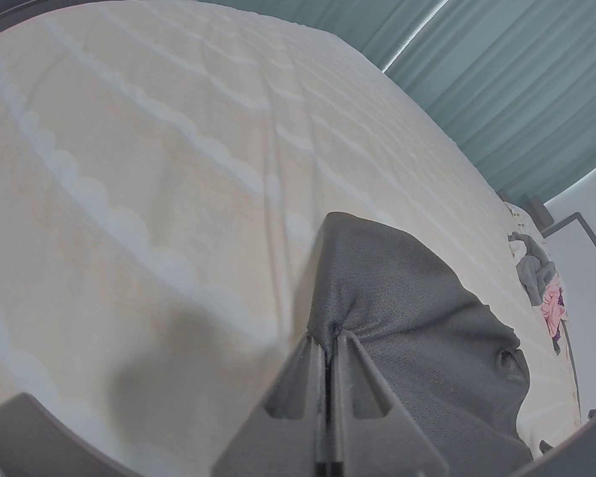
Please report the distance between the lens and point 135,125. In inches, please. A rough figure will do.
5 inches.
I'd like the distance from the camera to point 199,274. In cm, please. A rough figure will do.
10 centimeters.
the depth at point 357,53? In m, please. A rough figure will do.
0.82 meters.
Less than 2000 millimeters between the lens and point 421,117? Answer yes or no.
Yes.
